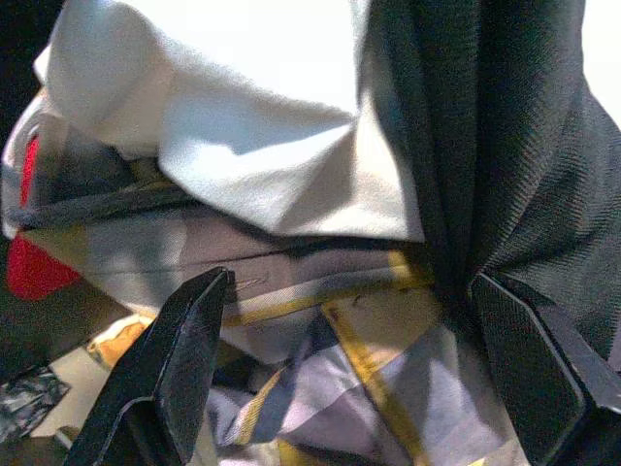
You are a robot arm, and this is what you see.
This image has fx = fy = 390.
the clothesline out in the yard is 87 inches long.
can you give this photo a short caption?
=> gripper over a pile of fabrics
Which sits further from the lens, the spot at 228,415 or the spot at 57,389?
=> the spot at 57,389
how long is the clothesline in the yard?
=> the clothesline is 87 inches long.
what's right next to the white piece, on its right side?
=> a dark piece of fabric
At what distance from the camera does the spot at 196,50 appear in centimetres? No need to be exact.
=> 7 cm
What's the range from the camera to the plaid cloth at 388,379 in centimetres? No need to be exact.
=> 12 cm
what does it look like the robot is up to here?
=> it seems to be picking up or sorting pieces of cloth.
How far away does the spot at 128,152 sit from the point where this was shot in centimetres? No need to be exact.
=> 13 cm
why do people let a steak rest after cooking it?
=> resting helps the meat hold onto its juices when you cut it.
